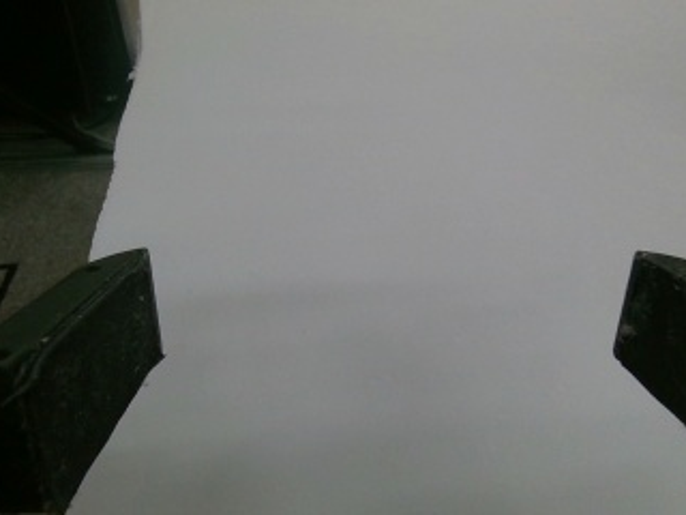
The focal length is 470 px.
shallower of point (464, 61) and point (633, 415) ... Point (633, 415)
shallower of point (335, 320) and point (554, 69) ... Point (335, 320)
shallower of point (318, 204) and point (590, 421) ... Point (590, 421)
camera-to-point (652, 157) distance ... 24 cm
